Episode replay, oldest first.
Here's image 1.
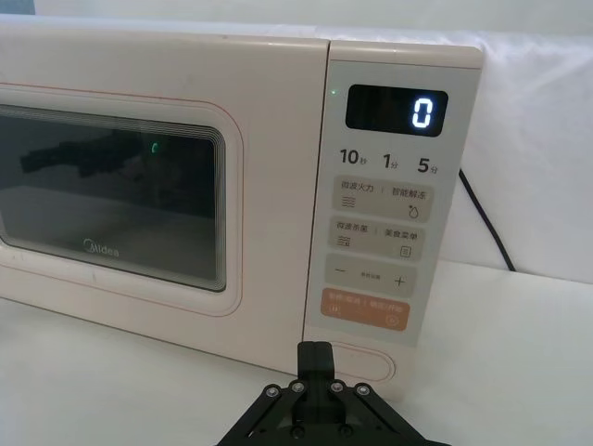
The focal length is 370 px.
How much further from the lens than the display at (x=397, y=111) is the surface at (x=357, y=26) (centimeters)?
~30.1 cm
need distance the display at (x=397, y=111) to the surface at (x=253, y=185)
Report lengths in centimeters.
~10.0 cm
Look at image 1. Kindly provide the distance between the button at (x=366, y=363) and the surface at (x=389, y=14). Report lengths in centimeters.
~45.0 cm
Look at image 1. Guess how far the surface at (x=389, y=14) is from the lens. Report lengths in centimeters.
~48.6 cm
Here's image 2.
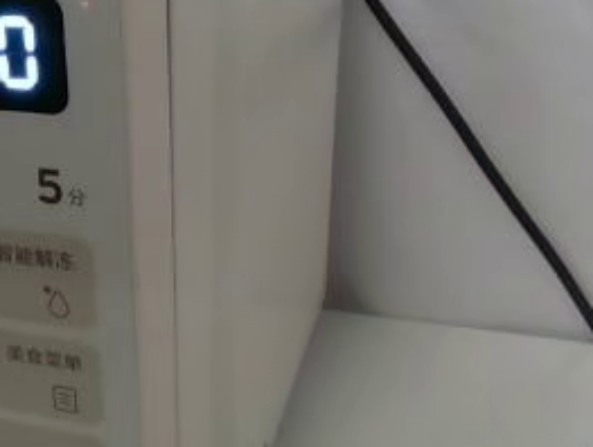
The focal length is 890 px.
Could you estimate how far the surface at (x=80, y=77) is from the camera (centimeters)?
~17.3 cm
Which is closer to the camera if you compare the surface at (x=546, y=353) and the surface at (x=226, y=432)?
the surface at (x=226, y=432)
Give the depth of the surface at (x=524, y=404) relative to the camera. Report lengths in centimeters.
~45.2 cm
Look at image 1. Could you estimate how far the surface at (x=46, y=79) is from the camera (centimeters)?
~25.1 cm
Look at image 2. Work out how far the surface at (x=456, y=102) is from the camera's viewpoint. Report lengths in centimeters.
~46.6 cm
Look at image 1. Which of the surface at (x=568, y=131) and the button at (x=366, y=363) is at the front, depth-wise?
the button at (x=366, y=363)
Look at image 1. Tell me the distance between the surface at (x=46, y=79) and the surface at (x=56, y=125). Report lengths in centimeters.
~3.2 cm
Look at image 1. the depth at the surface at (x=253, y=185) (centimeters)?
~23.9 cm
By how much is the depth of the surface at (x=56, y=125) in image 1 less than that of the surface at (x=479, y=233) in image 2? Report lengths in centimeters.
22.9 cm
